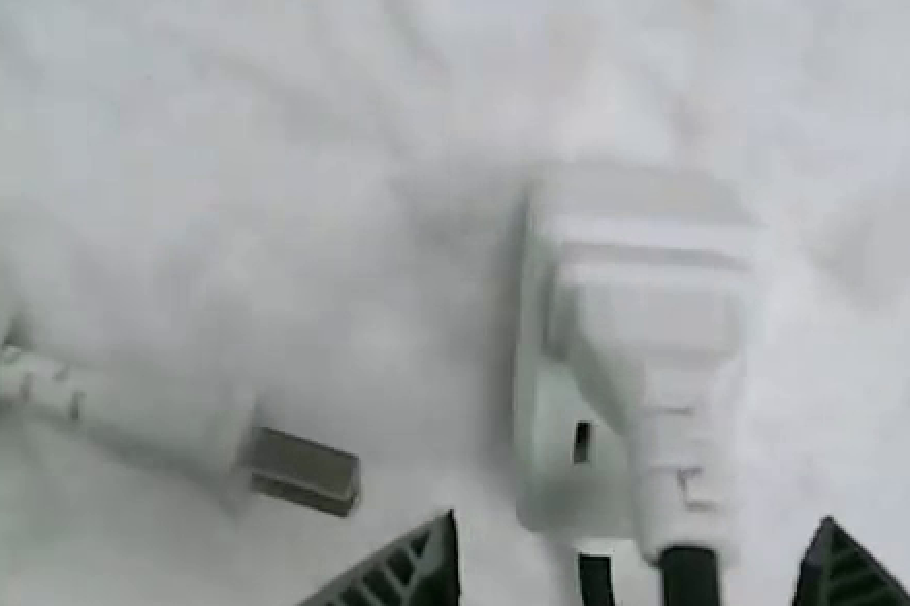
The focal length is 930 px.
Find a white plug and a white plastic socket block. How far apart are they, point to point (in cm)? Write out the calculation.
White plug: pixel (636, 285), depth ~ 11.7 cm
White plastic socket block: pixel (669, 221), depth ~ 12.0 cm
Offset across the image ~ 1.0 cm
Depth offset = 12.0 - 11.7 = 0.3 cm
Total distance = sqrt(offset across the image**2 + depth offset**2) = sqrt(1.0**2 + 0.3**2) = 1.0 cm
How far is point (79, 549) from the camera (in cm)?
15.3
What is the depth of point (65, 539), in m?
0.152
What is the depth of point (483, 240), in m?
0.128
